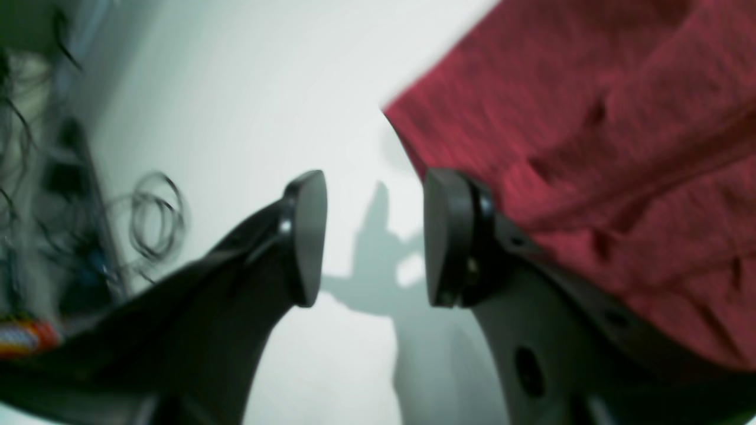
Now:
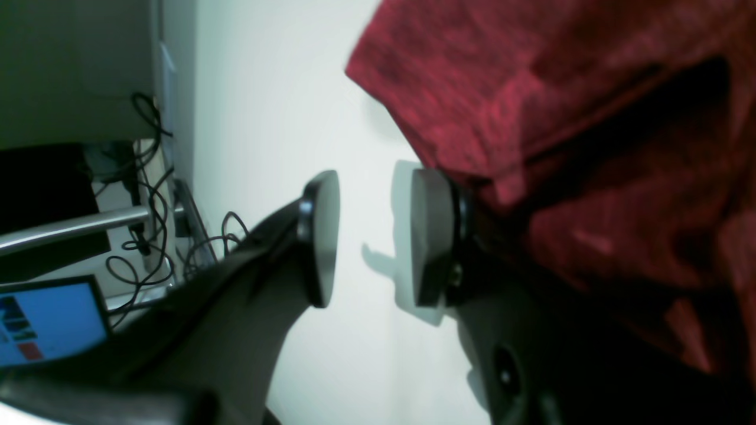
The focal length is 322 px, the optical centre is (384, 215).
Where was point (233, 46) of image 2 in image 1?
[230, 25]
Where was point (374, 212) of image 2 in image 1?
[351, 205]
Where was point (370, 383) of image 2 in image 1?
[301, 346]
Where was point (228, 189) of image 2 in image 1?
[164, 149]
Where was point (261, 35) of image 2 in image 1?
[272, 33]
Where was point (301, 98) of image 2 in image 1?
[303, 100]
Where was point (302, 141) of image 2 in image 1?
[291, 133]
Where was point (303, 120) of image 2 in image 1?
[299, 117]
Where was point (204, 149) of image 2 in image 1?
[138, 99]
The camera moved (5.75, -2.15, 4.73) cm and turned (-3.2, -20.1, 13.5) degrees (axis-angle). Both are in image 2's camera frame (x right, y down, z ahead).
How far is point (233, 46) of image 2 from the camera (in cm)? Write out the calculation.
Match in image 1: (230, 25)
Lens distortion: small
Without the rotation = (230, 25) rotated by (3.2, 20.1, -13.5) degrees = (313, 49)
Disparity in x = 313 - 233 = 80 px
Pixels from centre = 313 - 384 = -71 px
Depth = (focal length * move right - pixels from centre * move ahead) / disparity = (322 * 5.75 - (-71) * 4.73) / 80 = (1851.5 - (-335.83)) / 80 = 2187.33 / 80 = 27.3 cm
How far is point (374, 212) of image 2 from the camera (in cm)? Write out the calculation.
Match in image 1: (351, 205)
Lens distortion: small
Without the rotation = (351, 205) rotated by (3.2, 20.1, -13.5) degrees = (461, 181)
Disparity in x = 461 - 374 = 87 px
Pixels from centre = 461 - 384 = 77 px
Depth = (focal length * move right - pixels from centre * move ahead) / disparity = (322 * 5.75 - 77 * 4.73) / 87 = (1851.5 - 364.21) / 87 = 1487.29 / 87 = 17.1 cm
